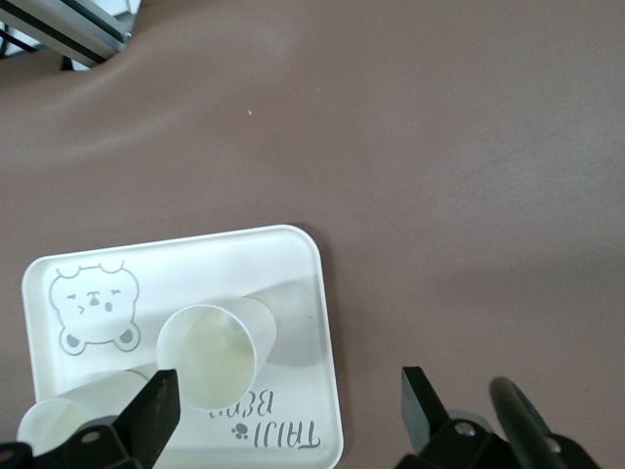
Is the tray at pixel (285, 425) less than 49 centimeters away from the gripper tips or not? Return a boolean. True
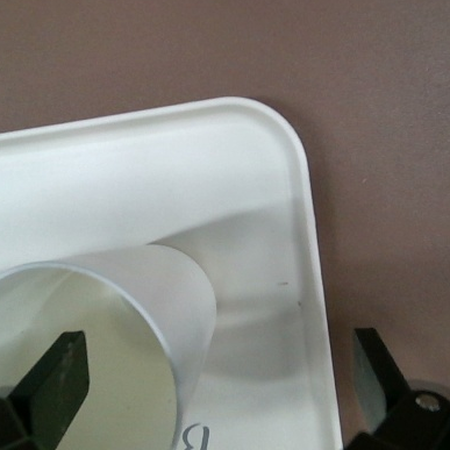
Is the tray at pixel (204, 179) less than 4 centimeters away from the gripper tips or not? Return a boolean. False
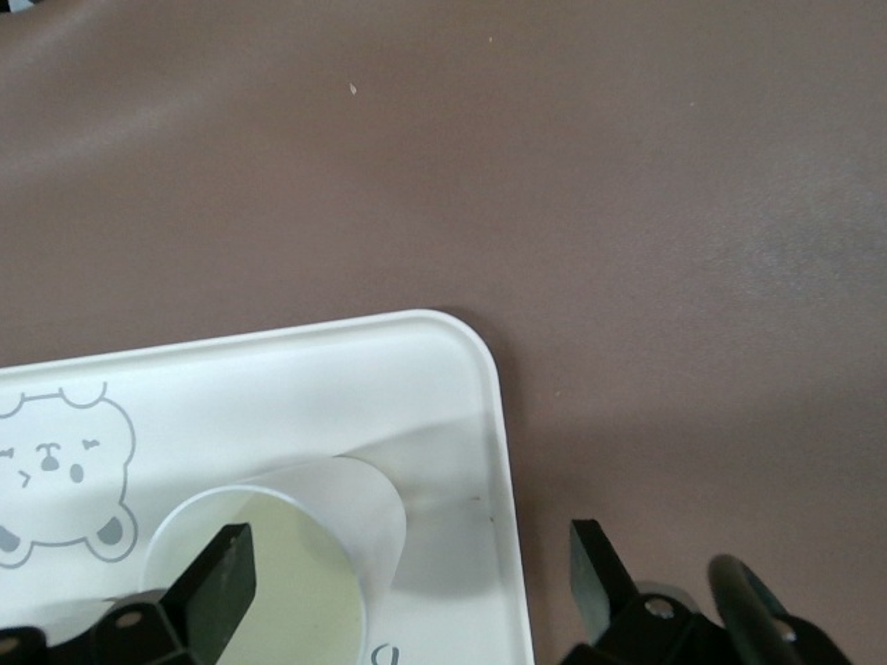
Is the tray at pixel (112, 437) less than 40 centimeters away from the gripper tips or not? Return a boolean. True
